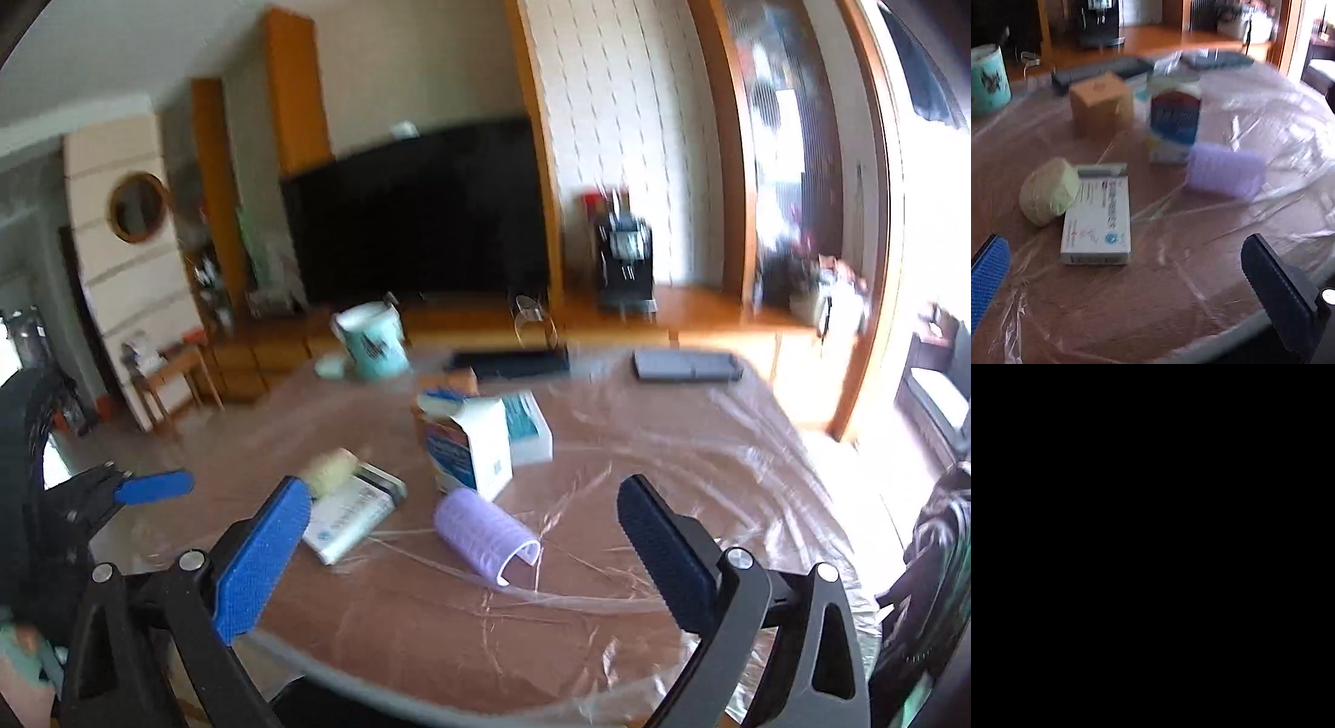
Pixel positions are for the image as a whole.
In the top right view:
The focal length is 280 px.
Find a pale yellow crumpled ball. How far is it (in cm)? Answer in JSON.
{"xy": [1048, 191], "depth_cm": 20.1}
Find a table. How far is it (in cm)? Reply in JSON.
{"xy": [1082, 310], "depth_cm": 16.5}
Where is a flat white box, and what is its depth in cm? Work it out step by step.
Pixel: (1097, 220)
Opposite edges: (1064, 214), (1129, 214)
Size in the image = 1129 - 1064 = 65 px
True size ≈ 4.9 cm
Distance from the camera = focal length * true size / size in the image = 280 * 4.9 / 65 = 21.1 cm
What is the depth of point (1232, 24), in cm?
143.3
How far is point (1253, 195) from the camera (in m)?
0.231
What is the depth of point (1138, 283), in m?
0.181
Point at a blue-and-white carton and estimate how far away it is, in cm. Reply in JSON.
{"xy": [1173, 121], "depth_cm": 23.8}
